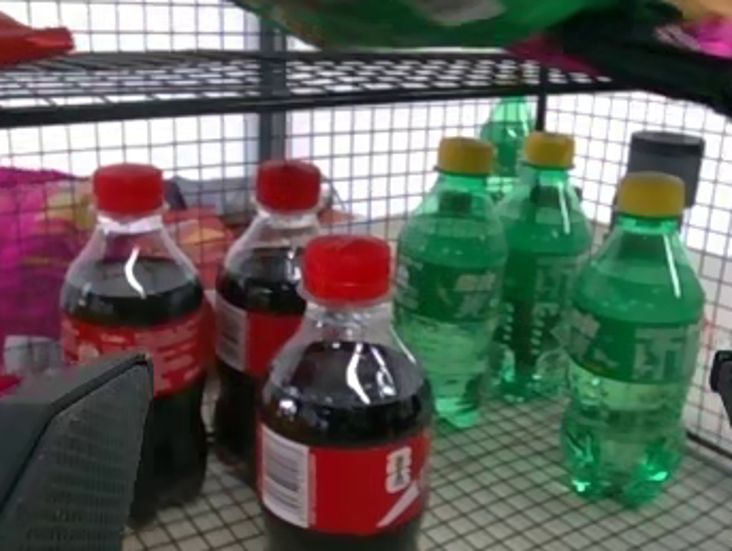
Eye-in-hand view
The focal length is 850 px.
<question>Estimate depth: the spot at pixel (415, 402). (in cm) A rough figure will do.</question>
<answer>~27 cm</answer>
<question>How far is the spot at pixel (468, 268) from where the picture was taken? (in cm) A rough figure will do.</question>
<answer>~42 cm</answer>
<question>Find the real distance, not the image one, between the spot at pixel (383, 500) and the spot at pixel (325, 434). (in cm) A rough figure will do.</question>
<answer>~3 cm</answer>
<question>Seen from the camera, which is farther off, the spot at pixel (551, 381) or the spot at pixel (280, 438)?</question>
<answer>the spot at pixel (551, 381)</answer>
